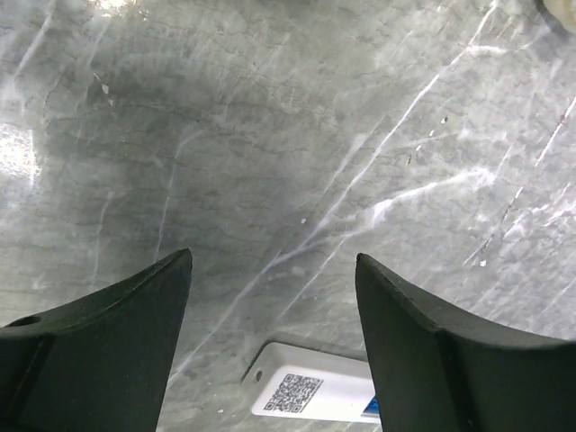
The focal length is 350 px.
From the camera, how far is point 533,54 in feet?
0.65

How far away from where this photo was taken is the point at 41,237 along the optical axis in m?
0.13

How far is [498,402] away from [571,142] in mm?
273

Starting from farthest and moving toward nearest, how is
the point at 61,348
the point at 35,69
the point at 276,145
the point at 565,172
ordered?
the point at 565,172, the point at 276,145, the point at 35,69, the point at 61,348

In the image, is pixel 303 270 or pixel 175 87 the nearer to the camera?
pixel 175 87

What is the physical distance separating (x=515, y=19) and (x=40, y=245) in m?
0.25

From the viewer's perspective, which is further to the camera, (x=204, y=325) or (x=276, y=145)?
(x=204, y=325)

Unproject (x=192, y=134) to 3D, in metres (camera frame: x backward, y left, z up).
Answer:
(-0.138, 0.037, 0.033)

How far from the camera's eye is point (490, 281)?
0.28 m

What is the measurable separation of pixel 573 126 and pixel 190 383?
298 millimetres

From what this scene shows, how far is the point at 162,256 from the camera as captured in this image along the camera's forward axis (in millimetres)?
153

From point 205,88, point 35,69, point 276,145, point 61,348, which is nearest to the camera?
point 61,348

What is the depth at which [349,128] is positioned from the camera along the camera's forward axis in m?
0.17

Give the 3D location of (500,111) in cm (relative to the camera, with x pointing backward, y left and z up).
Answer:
(-20.5, -12.6, 6.3)

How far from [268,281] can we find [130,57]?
117 millimetres

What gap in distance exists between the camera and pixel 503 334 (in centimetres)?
6.6

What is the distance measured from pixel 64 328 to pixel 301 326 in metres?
0.16

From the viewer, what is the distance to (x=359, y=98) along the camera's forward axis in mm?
163

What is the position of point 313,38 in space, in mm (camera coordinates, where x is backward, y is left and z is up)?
(-143, -11, 73)

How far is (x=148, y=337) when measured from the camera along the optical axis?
0.332ft

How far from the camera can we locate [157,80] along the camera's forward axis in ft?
0.41

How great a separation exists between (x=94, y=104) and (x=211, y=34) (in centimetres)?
4.8

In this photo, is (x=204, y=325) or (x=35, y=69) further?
(x=204, y=325)
